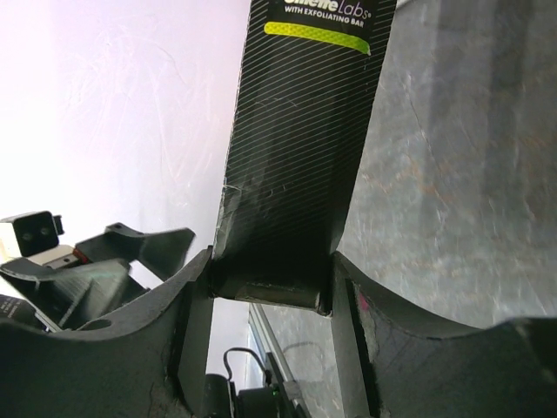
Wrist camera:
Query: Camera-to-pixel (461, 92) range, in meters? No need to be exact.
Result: Depth: 0.19 meters.
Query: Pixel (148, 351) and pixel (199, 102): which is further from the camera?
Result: Pixel (199, 102) is more distant.
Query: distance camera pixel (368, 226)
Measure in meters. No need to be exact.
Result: 0.29 meters or so.
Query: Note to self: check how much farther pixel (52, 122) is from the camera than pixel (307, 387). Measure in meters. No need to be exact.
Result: Close to 0.22 meters.
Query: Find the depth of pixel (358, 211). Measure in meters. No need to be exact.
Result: 0.31 meters.
